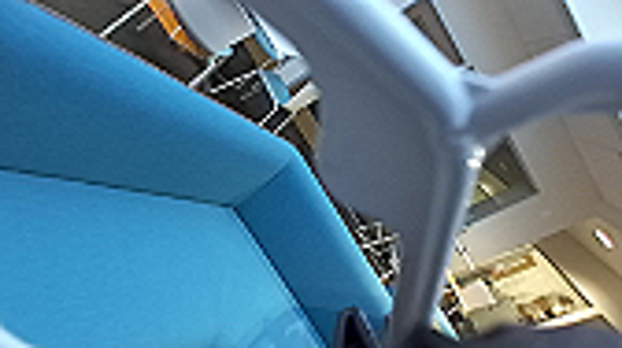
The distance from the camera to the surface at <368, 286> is 4.1 feet.
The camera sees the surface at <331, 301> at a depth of 4.1 feet.
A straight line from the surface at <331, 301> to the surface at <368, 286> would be 0.5 feet long.
